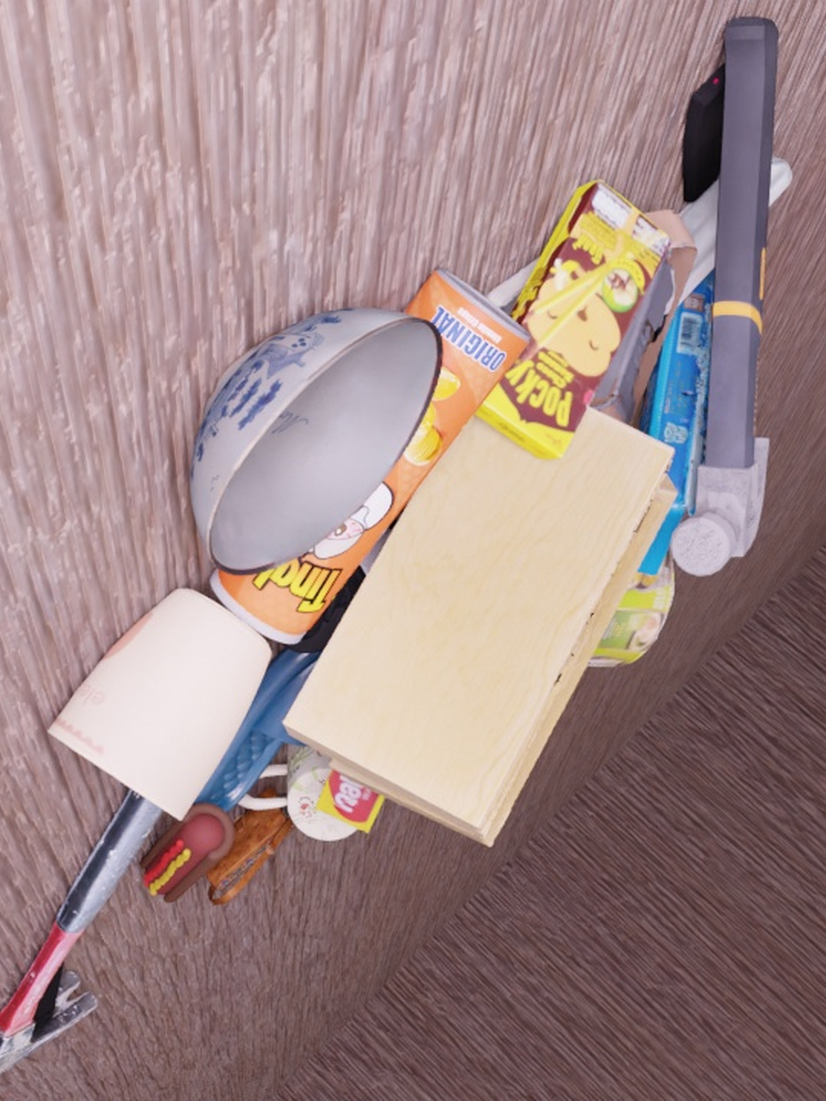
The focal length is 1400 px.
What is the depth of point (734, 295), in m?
0.818
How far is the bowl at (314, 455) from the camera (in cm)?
66.2
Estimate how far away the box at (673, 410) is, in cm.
96.6
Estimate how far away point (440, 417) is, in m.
0.726
